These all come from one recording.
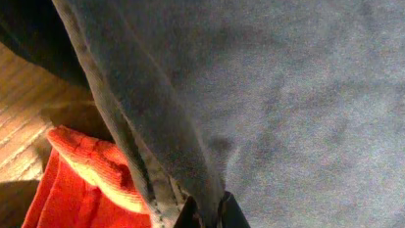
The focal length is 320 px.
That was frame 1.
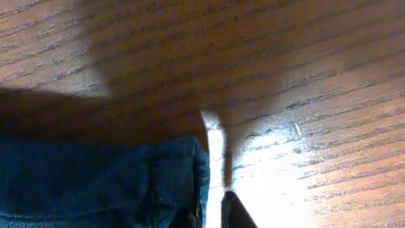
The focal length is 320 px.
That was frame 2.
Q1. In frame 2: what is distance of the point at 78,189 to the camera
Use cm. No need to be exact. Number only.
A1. 10

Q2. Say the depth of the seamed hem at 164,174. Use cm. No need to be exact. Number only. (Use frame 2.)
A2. 9

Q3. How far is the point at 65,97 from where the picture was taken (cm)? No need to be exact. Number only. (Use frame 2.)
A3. 8

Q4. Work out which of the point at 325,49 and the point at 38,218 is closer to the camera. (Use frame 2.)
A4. point at 325,49

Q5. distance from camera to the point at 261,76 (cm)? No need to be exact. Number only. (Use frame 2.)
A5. 8

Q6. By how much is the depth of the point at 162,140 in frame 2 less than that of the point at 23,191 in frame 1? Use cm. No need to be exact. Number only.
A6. 3

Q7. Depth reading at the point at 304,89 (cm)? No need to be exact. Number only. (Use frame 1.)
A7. 11

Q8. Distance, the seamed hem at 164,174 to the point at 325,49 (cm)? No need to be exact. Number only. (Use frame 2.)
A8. 5

